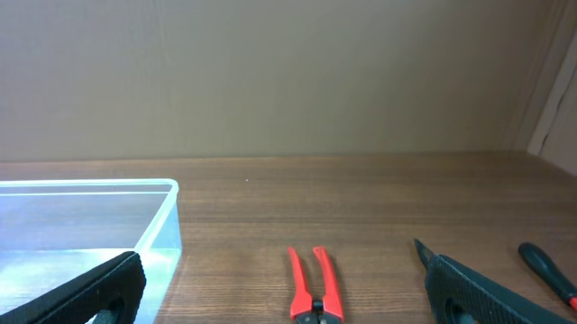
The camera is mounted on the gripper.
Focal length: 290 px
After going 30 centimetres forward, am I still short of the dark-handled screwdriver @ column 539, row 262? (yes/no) No
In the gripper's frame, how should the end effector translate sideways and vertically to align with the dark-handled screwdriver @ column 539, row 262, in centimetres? right 28.5, down 16.9
